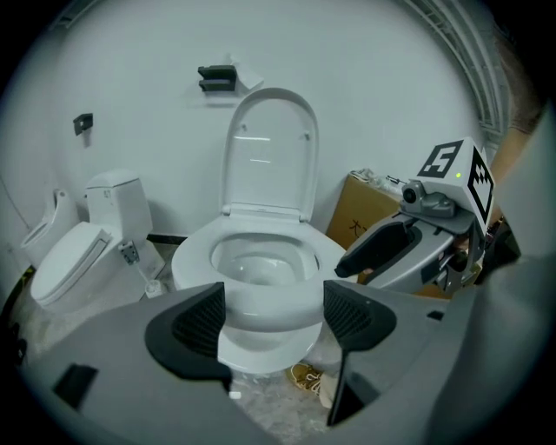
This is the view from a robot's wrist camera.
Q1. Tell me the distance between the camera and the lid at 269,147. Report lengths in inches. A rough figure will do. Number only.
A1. 19

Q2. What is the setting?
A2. A room with plain pale walls and several bathroom fixtures.

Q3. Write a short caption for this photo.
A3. Gripper jaws reach toward a white toilet with its lid raised.

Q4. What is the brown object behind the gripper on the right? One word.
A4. Box

